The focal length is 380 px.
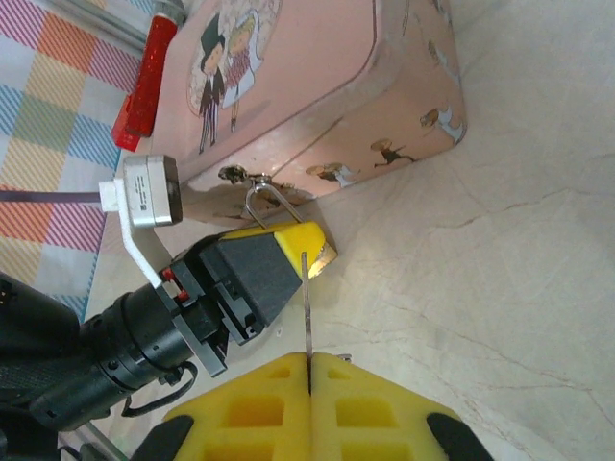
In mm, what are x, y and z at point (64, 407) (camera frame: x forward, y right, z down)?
(218, -139, 103)

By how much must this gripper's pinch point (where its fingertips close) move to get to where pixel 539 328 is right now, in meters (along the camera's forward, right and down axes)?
(0.074, 0.104, 0.008)

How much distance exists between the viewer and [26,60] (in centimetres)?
68.6

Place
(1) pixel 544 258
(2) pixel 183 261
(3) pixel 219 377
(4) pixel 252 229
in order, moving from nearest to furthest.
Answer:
(1) pixel 544 258, (2) pixel 183 261, (4) pixel 252 229, (3) pixel 219 377

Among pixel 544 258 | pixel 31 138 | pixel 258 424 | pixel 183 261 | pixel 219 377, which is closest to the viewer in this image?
pixel 258 424

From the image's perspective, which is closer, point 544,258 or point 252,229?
point 544,258

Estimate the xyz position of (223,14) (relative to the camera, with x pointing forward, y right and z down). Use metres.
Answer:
(0.284, -0.060, -0.165)

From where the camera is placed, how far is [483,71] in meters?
0.214

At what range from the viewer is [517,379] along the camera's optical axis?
0.553ft

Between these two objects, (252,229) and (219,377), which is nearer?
(252,229)

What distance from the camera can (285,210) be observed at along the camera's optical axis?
31.7cm

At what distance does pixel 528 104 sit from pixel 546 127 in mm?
17

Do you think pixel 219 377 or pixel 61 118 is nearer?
pixel 219 377

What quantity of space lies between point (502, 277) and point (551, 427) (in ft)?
0.216

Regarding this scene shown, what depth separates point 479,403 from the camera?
178 millimetres

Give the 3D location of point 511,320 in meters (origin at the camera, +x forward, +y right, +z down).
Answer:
(0.176, 0.098, 0.041)

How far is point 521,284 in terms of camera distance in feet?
0.579

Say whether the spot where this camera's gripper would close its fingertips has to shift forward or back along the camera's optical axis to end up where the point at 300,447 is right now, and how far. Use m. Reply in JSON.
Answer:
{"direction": "back", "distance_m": 0.036}

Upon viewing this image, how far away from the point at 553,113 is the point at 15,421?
336 millimetres

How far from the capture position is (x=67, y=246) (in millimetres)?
703

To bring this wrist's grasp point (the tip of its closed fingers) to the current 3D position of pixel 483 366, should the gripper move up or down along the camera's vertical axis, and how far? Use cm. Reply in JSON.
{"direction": "down", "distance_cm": 3.0}

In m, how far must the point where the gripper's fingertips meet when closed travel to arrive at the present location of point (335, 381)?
0.019

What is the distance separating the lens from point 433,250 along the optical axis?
8.35 inches

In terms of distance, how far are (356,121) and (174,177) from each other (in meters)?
0.115

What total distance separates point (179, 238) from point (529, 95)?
1.233ft

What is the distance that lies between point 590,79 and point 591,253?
0.270 ft

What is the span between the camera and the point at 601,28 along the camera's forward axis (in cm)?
17.6
